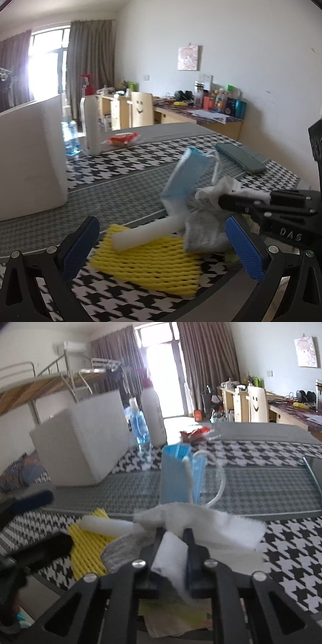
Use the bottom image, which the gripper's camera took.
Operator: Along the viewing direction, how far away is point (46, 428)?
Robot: 24.0 cm
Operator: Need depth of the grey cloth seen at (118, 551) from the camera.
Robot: 12.4 cm
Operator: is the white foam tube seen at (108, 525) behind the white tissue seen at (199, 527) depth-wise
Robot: Yes
